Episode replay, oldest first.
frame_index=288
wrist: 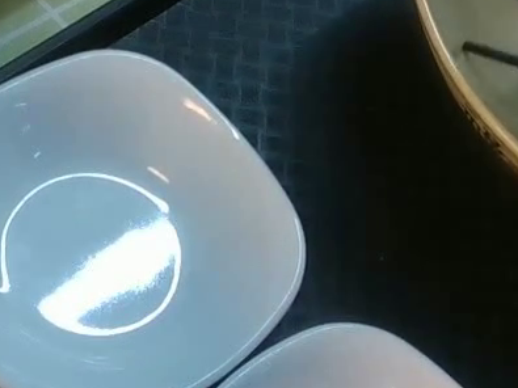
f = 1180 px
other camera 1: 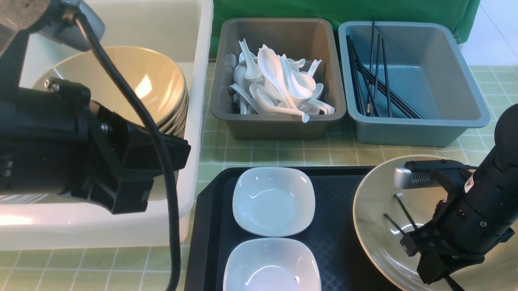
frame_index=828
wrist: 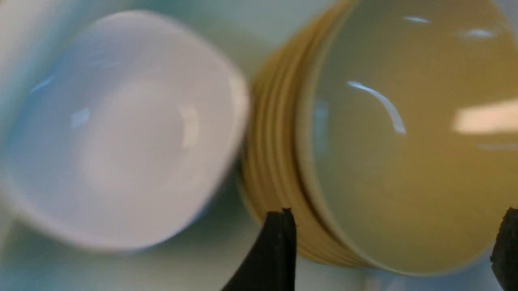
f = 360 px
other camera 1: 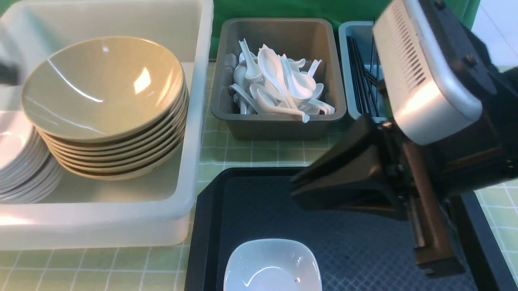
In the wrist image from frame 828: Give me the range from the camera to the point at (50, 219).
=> 0.22 meters
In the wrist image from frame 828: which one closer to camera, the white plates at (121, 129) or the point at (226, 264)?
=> the white plates at (121, 129)
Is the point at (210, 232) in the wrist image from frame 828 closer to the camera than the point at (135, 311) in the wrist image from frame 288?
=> yes
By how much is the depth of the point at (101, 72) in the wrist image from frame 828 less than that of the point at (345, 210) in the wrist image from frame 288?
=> 0.19 meters
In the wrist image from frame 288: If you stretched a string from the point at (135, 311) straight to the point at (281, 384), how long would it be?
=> 0.06 meters
